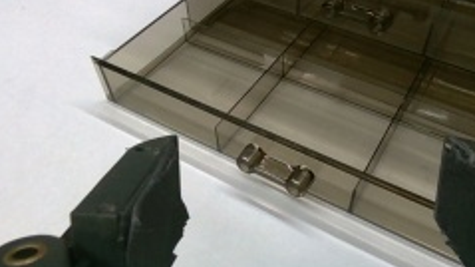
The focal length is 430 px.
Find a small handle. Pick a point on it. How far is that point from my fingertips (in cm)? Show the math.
Where the fingertips would meet: at (307, 164), depth ≈ 11.2 cm
Small handle: at (293, 176), depth ≈ 18.6 cm
Ahead = object depth - fingertip depth = 18.6 - 11.2 = 7.4 cm
Right of the fingertips ≈ 0.0 cm
Down from the fingertips ≈ 1.0 cm
Distance = √(ahead² + right² + down²) = √(7.4² + 0.0² + 1.0²) = 7.5 cm
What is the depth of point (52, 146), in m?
0.22
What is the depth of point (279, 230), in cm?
18.8
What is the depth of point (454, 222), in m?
0.09
